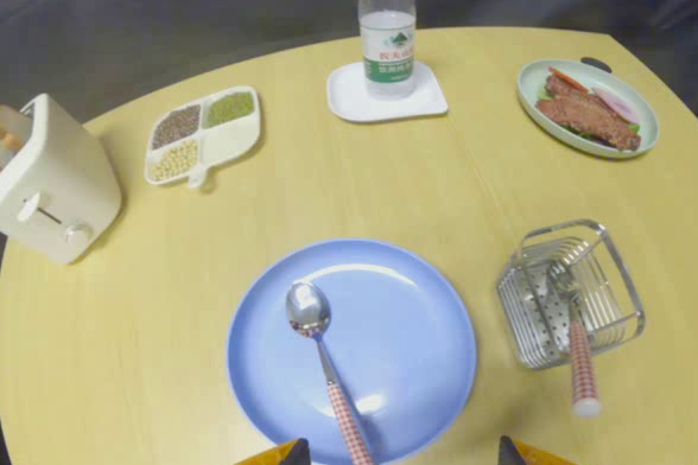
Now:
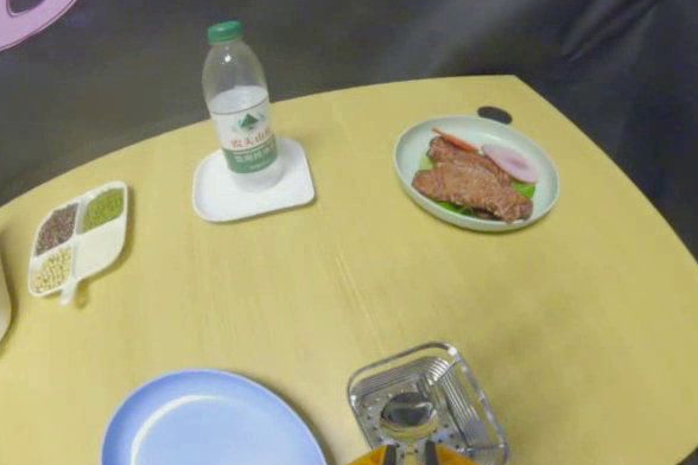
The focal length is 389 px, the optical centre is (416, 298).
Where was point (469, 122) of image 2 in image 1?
[578, 67]
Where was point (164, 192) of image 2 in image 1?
[292, 98]
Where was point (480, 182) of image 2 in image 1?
[595, 114]
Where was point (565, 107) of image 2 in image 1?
[652, 68]
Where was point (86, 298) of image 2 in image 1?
[213, 184]
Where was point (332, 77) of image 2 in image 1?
[445, 16]
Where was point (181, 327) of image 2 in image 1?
[321, 210]
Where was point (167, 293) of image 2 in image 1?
[306, 181]
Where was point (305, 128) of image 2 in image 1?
[431, 55]
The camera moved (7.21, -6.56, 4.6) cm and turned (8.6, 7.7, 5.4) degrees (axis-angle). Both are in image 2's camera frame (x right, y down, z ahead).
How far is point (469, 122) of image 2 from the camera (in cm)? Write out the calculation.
Same point in image 1: (578, 67)
Lens distortion: too large to triangulate
Depth by eye ≈ 48.7 cm
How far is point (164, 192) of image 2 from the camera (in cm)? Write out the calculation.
Same point in image 1: (292, 98)
Lens distortion: too large to triangulate
Depth by eye ≈ 39.8 cm
